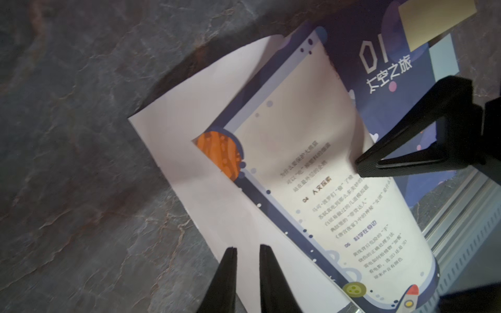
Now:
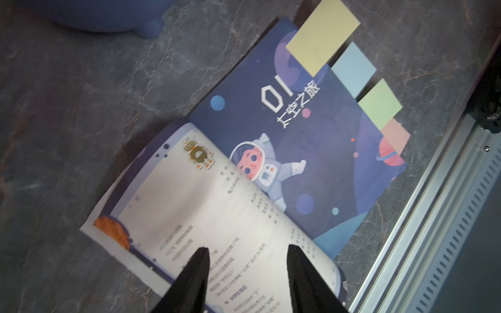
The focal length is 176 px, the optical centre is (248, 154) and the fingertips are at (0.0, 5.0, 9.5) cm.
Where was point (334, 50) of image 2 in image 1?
[437, 33]
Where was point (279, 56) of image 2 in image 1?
[389, 15]
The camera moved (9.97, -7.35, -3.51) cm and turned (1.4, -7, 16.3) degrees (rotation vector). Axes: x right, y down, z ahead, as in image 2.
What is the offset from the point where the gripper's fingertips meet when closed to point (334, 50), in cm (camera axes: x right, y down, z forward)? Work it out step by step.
In image 1: (437, 33)
Lens distortion: small
Corrected for the turn = (437, 33) rotated by (-1.4, 7, -16.3) degrees = (436, -34)
Shift in x = 436 − 334 = 102 px
Pixels from centre = 436 − 248 = 188 px
Depth = (focal length × move right − pixels from centre × move ahead) / shift = (176 × 9.97 − 188 × (-3.51)) / 102 = (1754.72 − (-659.88)) / 102 = 2414.6 / 102 = 23.7 cm
Right of the camera ≈ 11.6 cm
Down from the camera ≈ -13.3 cm
From the fingertips = (right, down, depth) − fingertips = (11.6, -13.3, 23.7) − (0.0, 5.0, 9.5) = (11.6, -18.3, 14.2) cm
Would closing now pinch that exact spot? no
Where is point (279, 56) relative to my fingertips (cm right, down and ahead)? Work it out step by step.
In image 1: (389, 15)
Lens distortion: small
Corrected for the turn = (389, 15) rotated by (-1.4, 7, -16.3) degrees = (374, -31)
Shift in x = 374 − 279 = 95 px
Pixels from centre = 374 − 248 = 126 px
Depth = (focal length × move right − pixels from centre × move ahead) / shift = (176 × 9.97 − 126 × (-3.51)) / 95 = (1754.72 − (-442.26)) / 95 = 2196.98 / 95 = 23.1 cm
Right of the camera ≈ 4.1 cm
Down from the camera ≈ -12.1 cm
From the fingertips = (right, down, depth) − fingertips = (4.1, -12.1, 23.1) − (0.0, 5.0, 9.5) = (4.1, -17.1, 13.6) cm
Would closing now pinch that exact spot? no
